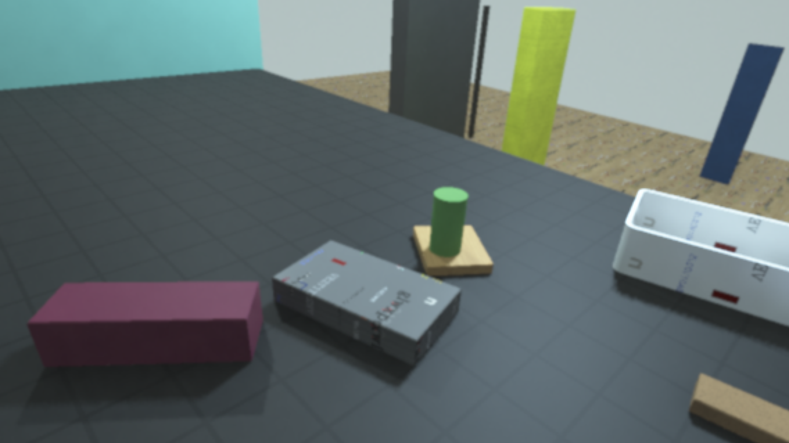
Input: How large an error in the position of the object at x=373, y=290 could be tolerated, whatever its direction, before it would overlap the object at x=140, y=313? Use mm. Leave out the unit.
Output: 20
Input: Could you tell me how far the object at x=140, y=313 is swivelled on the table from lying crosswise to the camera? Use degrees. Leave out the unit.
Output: 4
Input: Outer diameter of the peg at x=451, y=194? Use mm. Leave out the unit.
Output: 27
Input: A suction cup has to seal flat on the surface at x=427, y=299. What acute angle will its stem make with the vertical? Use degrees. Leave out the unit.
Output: 0
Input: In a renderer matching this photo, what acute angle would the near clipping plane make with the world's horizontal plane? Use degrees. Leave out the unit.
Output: 62
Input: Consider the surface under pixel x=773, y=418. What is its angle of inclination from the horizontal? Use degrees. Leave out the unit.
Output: 0
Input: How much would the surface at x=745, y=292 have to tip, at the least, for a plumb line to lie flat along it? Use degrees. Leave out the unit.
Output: 0
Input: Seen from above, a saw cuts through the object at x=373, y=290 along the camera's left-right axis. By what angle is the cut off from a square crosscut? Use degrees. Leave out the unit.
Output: 59
